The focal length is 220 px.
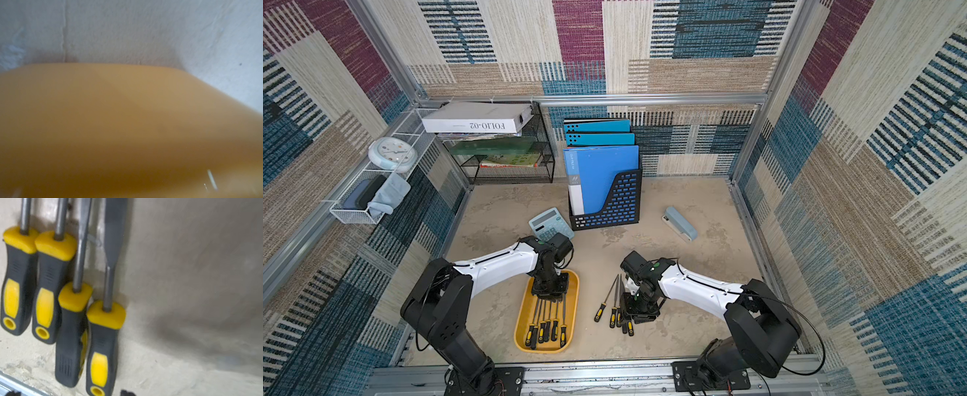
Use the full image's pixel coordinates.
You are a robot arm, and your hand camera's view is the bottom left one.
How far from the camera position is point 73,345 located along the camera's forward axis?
0.340 ft

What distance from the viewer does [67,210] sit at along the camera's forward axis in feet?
0.274

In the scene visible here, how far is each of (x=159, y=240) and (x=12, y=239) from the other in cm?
5.8

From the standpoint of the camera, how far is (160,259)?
0.294 feet

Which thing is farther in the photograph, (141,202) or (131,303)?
(131,303)

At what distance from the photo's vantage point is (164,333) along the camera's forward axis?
11.1cm

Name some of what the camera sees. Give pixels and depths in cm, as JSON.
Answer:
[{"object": "loose files", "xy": [47, 286], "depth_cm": 9.2}]

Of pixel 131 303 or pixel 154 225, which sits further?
pixel 131 303

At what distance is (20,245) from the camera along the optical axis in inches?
3.25

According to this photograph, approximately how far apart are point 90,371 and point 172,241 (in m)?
0.072

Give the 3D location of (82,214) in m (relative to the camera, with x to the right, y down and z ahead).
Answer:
(-0.019, -0.029, 0.080)

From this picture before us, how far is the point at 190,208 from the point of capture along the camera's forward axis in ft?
0.255

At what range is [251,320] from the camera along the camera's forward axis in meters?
0.098

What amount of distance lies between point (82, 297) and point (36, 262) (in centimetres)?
2.6

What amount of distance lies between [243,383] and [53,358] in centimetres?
10.4

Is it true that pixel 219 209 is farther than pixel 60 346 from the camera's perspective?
No

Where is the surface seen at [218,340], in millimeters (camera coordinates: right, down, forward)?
(34, 16, 107)

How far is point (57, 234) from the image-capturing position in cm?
8.1
